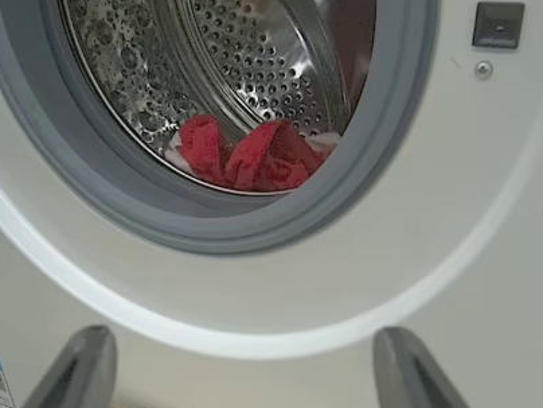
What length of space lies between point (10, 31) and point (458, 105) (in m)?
0.322

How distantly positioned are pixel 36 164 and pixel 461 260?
1.081ft

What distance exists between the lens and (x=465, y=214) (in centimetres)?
38.7

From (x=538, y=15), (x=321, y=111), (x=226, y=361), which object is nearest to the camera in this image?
(x=538, y=15)

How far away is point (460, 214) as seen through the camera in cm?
38.8

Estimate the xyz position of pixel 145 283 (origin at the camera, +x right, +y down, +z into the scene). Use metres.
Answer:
(-0.099, 0.061, 0.508)

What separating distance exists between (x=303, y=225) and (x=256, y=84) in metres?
0.415

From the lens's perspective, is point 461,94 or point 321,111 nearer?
point 461,94

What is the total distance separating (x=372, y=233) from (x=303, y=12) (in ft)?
1.423

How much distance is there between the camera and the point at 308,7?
2.570ft

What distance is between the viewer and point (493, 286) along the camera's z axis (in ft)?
1.238

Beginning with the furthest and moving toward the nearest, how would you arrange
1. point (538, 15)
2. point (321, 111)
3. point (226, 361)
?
1. point (321, 111)
2. point (226, 361)
3. point (538, 15)

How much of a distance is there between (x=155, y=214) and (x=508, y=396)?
0.270 m

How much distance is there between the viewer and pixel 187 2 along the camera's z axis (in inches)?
32.52

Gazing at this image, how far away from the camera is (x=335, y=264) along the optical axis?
434 millimetres

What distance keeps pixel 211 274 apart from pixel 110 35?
37.4 centimetres

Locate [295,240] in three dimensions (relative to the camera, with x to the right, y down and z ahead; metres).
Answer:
(0.015, 0.024, 0.443)

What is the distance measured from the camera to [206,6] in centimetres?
81.8

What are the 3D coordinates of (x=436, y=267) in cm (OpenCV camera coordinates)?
(9.8, 3.8, 40.3)

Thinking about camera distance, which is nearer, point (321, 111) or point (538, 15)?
point (538, 15)

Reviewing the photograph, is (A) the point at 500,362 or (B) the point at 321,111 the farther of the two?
(B) the point at 321,111

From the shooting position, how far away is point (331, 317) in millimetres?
447

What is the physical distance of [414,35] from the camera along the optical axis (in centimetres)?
36.8
